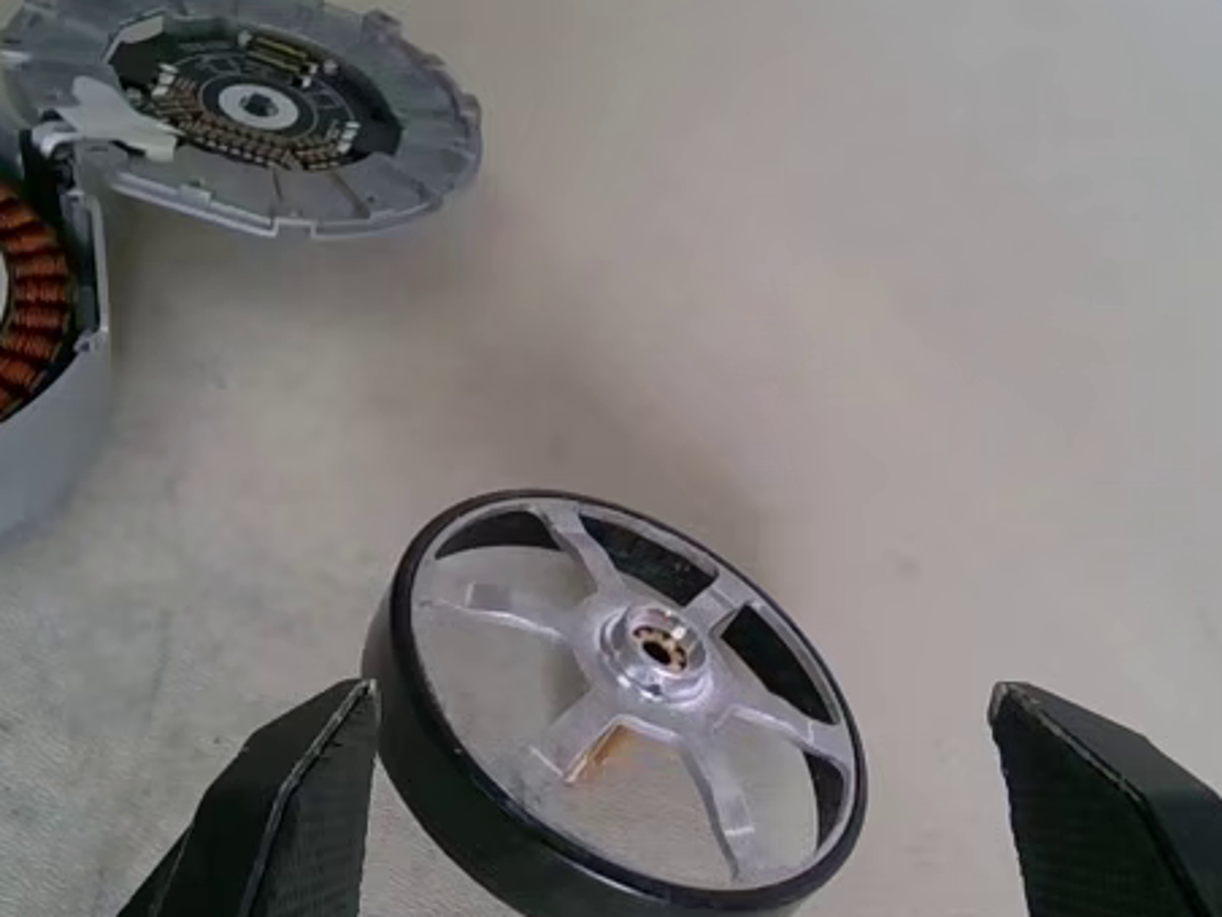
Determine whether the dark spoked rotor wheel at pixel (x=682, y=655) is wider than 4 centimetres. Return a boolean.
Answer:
True
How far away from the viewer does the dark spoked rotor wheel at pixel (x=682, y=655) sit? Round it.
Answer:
17 centimetres
